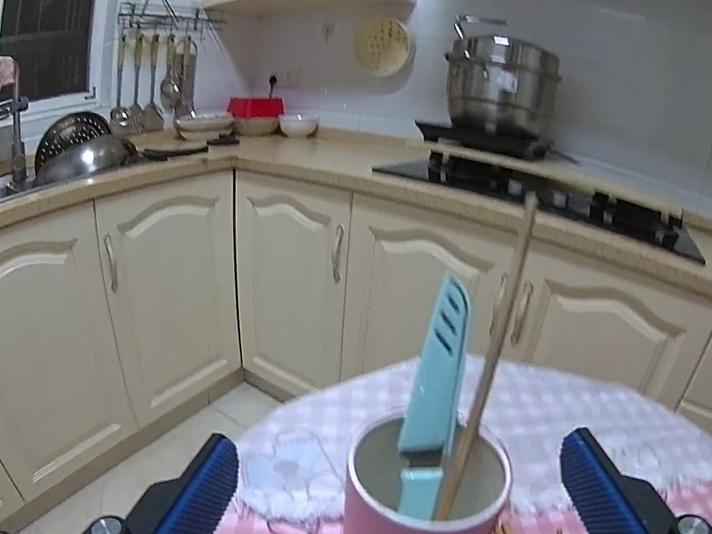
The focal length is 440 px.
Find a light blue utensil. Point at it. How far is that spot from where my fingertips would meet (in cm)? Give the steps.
Where the fingertips would meet: pixel (397, 432), depth ≈ 13.1 cm
Light blue utensil: pixel (431, 414), depth ≈ 23.1 cm
Ahead = object depth - fingertip depth = 23.1 - 13.1 = 10.0 cm
Right of the fingertips ≈ 1.8 cm
Down from the fingertips ≈ 1.7 cm
Straight-line distance = √(ahead² + right² + down²) = √(10.0² + 1.8² + 1.7²) = 10.3 cm
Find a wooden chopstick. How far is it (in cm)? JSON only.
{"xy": [451, 482], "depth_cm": 22.3}
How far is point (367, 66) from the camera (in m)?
1.369
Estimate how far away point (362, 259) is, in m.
1.014
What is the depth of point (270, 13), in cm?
142.6
